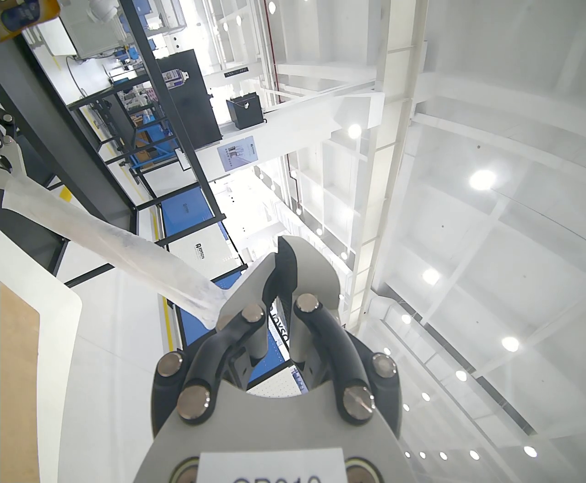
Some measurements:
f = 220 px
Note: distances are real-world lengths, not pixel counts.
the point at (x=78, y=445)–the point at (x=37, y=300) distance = 105.7 centimeters
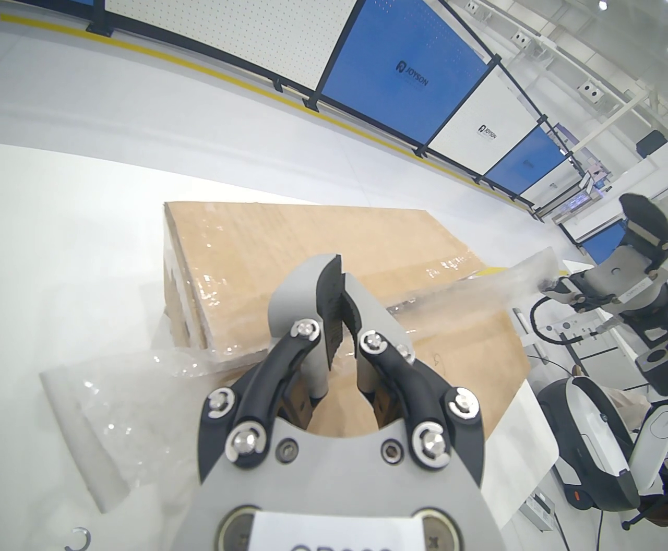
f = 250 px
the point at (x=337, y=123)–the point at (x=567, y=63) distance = 508.2 centimeters
